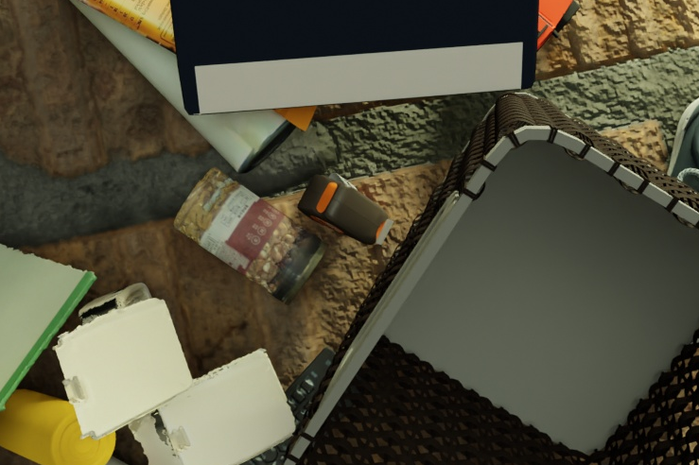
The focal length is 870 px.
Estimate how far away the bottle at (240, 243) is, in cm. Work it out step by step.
Edges: (190, 192), (311, 274)
Physical size ≈ 11.0 cm
Size in pixels = √((311 − 190)² + (274 − 192)²) = 146 px
Depth = focal length × physical size / size in pixels = 870 × 11.0 / 146 = 65.5 cm
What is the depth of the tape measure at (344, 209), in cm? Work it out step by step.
Edges: (306, 187), (389, 230)
Physical size ≈ 7.1 cm
Size in pixels = √((389 − 306)² + (230 − 187)²) = 93 px
Depth = focal length × physical size / size in pixels = 870 × 7.1 / 93 = 66.4 cm
